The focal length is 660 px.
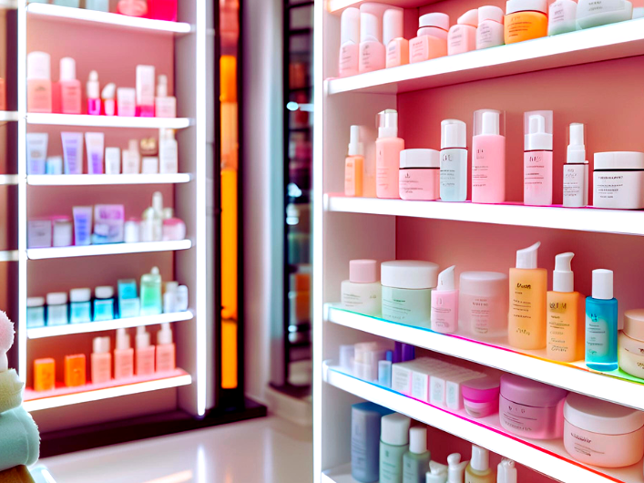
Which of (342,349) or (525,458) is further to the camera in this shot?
(342,349)

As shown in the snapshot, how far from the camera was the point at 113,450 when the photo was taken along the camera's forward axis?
2340 mm

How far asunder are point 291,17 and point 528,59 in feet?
5.20

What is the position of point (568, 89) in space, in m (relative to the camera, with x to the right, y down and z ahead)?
(0.53, -0.33, 1.42)

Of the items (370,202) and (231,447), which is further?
(231,447)

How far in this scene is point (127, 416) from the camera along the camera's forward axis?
8.46 ft

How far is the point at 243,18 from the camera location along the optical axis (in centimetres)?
270

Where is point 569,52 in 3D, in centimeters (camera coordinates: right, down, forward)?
(44, -33, 115)

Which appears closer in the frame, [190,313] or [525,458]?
[525,458]

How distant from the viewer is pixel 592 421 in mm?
1172

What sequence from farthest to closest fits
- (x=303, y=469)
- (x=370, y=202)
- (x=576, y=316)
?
(x=303, y=469) → (x=370, y=202) → (x=576, y=316)

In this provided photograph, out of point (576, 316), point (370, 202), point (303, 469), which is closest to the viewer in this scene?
point (576, 316)

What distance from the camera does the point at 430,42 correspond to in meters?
1.43

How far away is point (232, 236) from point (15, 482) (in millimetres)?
1881

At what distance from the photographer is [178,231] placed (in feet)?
8.14

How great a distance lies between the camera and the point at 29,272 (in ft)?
7.67

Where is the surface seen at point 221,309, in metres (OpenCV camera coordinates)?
(-0.40, 0.27, 2.64)

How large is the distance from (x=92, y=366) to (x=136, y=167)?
733 millimetres

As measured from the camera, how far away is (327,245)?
1754 mm

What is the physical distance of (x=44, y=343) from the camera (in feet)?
7.88

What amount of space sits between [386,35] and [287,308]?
1.41m

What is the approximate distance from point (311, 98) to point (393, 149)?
1.22 meters

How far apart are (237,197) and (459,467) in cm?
150
